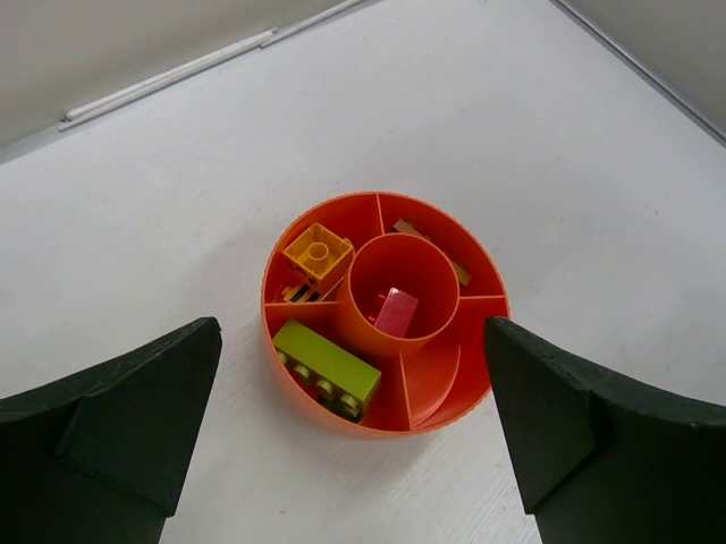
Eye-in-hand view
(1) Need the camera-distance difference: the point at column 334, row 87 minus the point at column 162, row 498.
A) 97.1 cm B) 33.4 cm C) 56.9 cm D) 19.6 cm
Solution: B
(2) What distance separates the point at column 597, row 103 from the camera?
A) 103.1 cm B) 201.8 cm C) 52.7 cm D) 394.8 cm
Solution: C
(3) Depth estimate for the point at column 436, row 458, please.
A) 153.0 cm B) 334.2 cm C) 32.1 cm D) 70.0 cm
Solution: C
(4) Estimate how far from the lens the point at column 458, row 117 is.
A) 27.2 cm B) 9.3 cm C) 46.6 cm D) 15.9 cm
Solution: C
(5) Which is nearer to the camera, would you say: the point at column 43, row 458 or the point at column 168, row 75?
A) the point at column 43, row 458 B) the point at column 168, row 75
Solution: A
